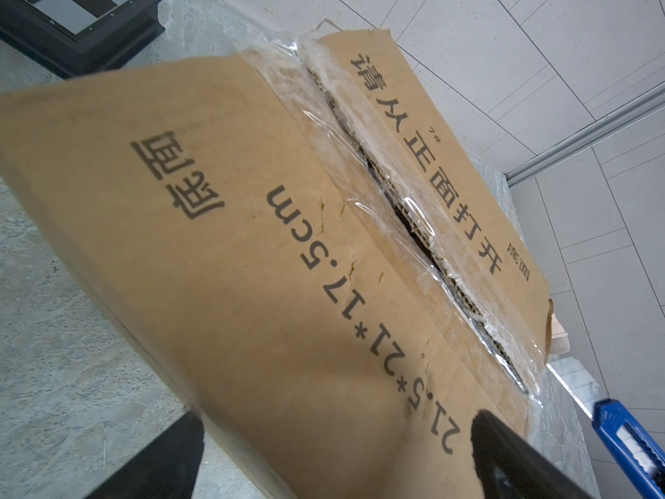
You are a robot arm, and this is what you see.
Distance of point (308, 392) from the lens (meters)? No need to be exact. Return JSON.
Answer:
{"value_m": 0.09}
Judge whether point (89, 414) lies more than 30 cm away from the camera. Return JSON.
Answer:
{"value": false}
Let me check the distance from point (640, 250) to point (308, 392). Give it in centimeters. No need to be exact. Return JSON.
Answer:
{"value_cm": 80}
